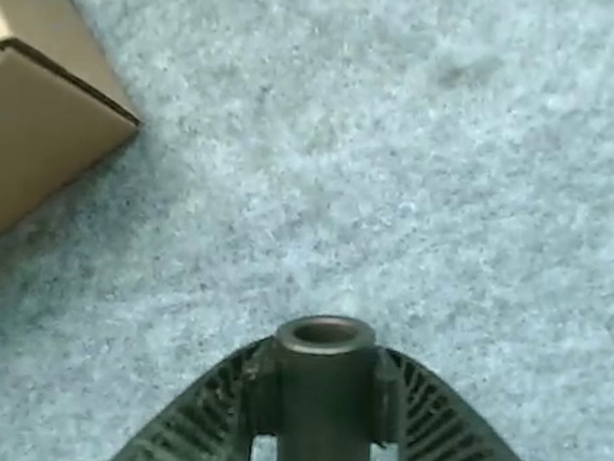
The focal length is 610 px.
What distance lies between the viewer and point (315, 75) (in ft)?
0.55

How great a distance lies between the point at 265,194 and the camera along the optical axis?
0.17m

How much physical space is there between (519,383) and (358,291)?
44 mm

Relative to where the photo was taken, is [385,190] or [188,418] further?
[385,190]

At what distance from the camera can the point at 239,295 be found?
0.535 ft

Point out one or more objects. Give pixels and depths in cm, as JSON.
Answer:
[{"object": "dark sleeve", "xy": [324, 446], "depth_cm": 11.3}]

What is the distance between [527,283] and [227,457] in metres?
0.08

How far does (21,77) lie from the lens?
0.14m

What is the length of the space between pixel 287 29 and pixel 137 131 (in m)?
0.05

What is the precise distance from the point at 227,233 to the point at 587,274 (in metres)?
0.09

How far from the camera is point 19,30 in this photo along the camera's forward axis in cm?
13.9

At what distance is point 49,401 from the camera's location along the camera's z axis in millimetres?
174

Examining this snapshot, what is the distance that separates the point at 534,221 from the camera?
0.14 meters

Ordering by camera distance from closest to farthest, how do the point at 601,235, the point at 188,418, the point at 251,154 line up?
the point at 188,418 < the point at 601,235 < the point at 251,154

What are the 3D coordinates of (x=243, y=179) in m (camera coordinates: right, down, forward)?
(-0.017, -0.014, 0.169)

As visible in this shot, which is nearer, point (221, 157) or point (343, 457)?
point (343, 457)

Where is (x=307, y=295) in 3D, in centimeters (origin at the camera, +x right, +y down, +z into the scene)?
(0.0, 1.7, 15.7)

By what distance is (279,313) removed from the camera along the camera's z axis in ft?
0.52
